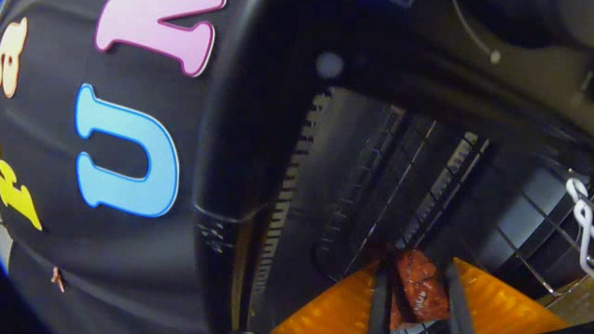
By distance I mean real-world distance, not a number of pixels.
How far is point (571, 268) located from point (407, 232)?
16.4 centimetres

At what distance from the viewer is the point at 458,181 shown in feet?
0.743

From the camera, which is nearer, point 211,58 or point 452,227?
point 452,227

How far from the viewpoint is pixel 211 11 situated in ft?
1.628

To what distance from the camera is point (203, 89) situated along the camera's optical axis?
1.888ft

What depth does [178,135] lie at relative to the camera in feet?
2.040

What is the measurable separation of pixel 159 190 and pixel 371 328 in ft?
2.308

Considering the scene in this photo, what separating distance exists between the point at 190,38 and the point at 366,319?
1.950 ft

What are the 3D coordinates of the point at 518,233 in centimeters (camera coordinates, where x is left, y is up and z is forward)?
(-14.1, -5.6, 16.0)

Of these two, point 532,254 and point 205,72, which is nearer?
point 532,254

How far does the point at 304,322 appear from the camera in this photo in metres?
0.088

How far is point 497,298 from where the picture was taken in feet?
0.262

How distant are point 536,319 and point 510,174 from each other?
0.153 metres

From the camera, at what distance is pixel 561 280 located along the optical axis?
11.8 centimetres

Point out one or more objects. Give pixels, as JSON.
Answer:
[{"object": "white cord", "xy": [593, 242]}, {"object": "wire rack", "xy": [402, 176]}]

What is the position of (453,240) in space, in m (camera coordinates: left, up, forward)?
(-0.125, -0.073, 0.223)

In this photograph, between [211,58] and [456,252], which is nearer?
[456,252]

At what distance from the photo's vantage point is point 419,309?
10.9 centimetres
